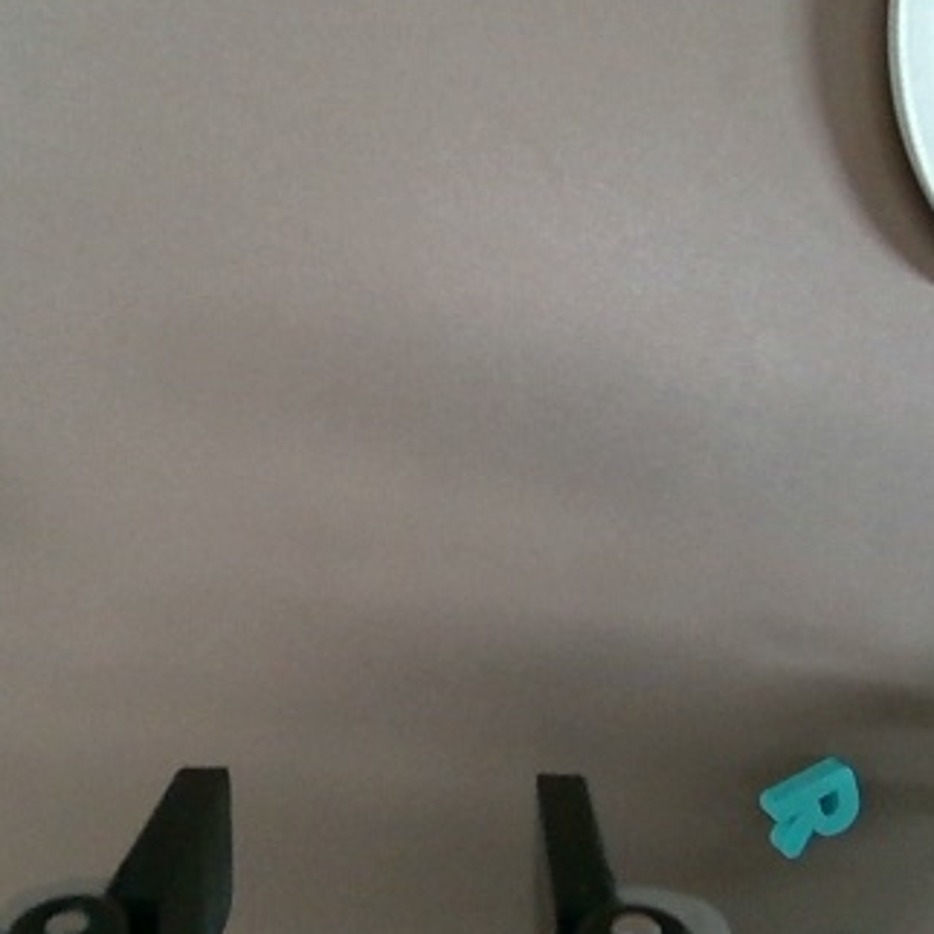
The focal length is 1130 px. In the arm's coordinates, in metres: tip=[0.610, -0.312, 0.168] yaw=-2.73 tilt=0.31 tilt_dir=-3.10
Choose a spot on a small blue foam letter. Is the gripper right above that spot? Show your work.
Small blue foam letter: pixel (810, 804)
Spot straight below the gripper: (245, 545)
Gap right in the picture ≈ 0.190 m
Gap up in the picture ≈ -0.115 m
Picture right, in the arm's axes = (cos(yaw), sin(yaw)) = (cos(-2.73), sin(-2.73)) = (-0.916, -0.400)
Picture up, in the arm's axes = (-sin(yaw), cos(yaw)) = (0.400, -0.916)
Move = gap right × picture right + gap up × picture up = 0.190 × (-0.916, -0.400) + (-0.115) × (0.400, -0.916) = (-0.220, 0.029) m
Goal = tip + move = (0.610, -0.312) + (-0.220, 0.029) = (0.390, -0.283) m
Distance to move = √((-0.220)² + 0.029²) = 0.222 m
Lined up (within 0.02 m)? 0.222 ≥ 0.02, so no
